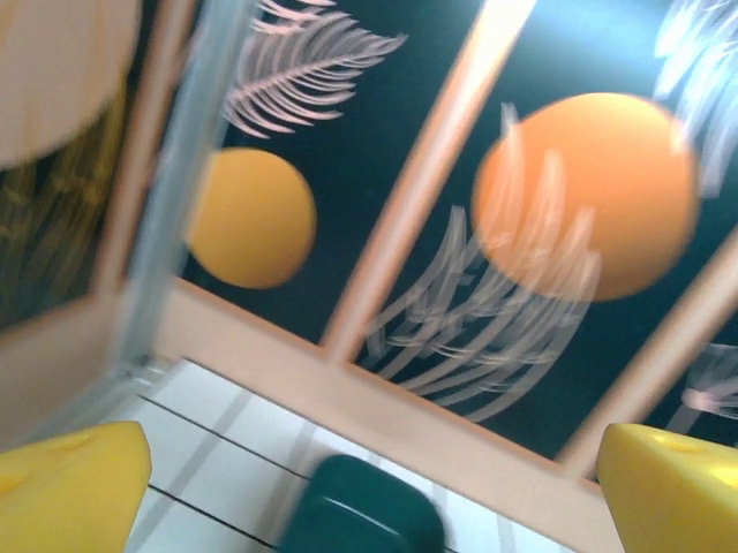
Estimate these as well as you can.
[request] Would the point at (215, 129) be more than 1 m from the camera in this shot? (Y/N)
[reply] N
[request] Which lies at a shorter distance from the camera: the point at (466, 345) or the point at (47, 351)?
[reply] the point at (47, 351)
[request] Which is closer: the point at (121, 318), the point at (72, 454)?
[reply] the point at (72, 454)
